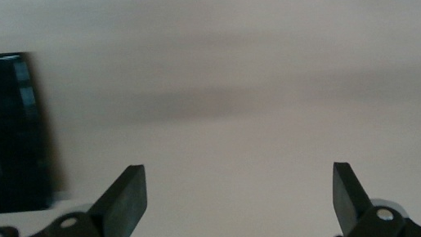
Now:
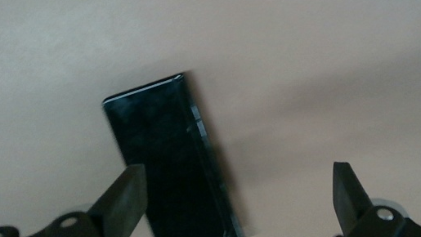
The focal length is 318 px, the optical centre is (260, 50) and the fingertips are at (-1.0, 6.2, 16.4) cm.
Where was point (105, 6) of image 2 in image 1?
out of view
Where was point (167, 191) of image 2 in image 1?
out of view
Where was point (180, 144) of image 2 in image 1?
[5, 115]
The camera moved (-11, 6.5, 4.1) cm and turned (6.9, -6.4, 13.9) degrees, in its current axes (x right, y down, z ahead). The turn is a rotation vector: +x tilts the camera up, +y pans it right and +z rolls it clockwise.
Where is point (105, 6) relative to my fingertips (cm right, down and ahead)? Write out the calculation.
In image 1: out of view, so can't triangulate
Estimated depth ≈ 25.2 cm
Right of the camera ≈ -12.5 cm
Down from the camera ≈ -3.5 cm
Offset = (right, down, depth) - fingertips = (-12.5, -3.5, 25.2) - (-1.0, 6.2, 16.4) = (-11.5, -9.7, 8.8) cm
Would the fingertips close on that exact spot? no
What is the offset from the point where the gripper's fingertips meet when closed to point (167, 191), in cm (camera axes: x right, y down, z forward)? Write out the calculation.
In image 1: out of view, so can't triangulate
Estimated depth ≈ 26.2 cm
Right of the camera ≈ -7.8 cm
Down from the camera ≈ 11.8 cm
Offset = (right, down, depth) - fingertips = (-7.8, 11.8, 26.2) - (-1.0, 6.2, 16.4) = (-6.8, 5.6, 9.8) cm
Would the fingertips close on that exact spot? no
